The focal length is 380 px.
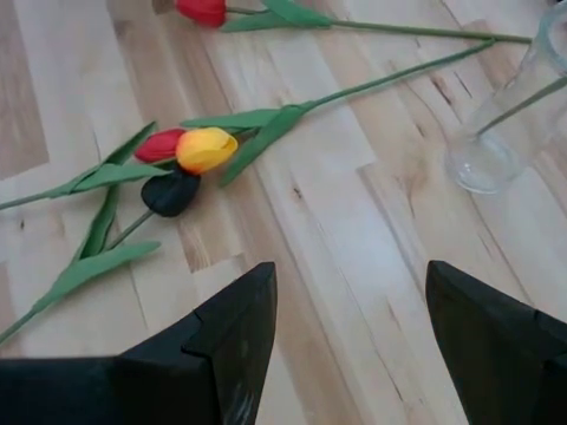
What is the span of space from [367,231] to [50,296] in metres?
0.251

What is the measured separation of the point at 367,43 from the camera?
0.356m

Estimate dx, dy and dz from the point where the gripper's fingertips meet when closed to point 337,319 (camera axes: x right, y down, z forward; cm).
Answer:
(2.0, 6.1, 17.5)

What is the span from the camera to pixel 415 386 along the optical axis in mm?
261

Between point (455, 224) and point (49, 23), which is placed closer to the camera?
point (455, 224)

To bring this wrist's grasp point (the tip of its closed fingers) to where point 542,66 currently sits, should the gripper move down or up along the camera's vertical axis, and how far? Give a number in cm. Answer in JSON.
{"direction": "up", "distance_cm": 9.2}

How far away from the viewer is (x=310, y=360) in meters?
0.277

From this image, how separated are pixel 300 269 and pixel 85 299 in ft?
0.566

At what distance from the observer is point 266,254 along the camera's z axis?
1.003ft

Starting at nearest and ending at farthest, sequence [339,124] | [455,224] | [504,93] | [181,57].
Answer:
[504,93] < [455,224] < [339,124] < [181,57]

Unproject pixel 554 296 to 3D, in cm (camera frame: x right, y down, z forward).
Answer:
(20.2, 6.3, 26.5)

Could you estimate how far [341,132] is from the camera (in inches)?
13.00

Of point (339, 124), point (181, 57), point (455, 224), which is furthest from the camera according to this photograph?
point (181, 57)

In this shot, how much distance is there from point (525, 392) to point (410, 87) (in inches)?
12.55

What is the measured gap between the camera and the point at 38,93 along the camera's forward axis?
388 mm

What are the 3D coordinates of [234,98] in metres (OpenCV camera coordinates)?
(-0.044, -0.105, 0.356)

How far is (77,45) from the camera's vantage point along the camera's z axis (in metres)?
0.401

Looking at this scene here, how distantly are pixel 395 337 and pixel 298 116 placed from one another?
7.75 inches

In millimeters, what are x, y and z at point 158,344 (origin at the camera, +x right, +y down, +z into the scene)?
(-20, 21, 63)

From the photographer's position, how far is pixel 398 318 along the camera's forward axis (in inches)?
10.90

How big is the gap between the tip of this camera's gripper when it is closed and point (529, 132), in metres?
0.195

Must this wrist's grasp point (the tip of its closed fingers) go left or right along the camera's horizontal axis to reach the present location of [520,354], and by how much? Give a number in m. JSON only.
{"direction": "right", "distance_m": 0.020}

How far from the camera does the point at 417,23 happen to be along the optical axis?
0.356 meters

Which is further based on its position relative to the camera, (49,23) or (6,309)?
(49,23)

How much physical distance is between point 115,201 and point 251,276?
28.0cm

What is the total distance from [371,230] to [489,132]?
11.2 cm
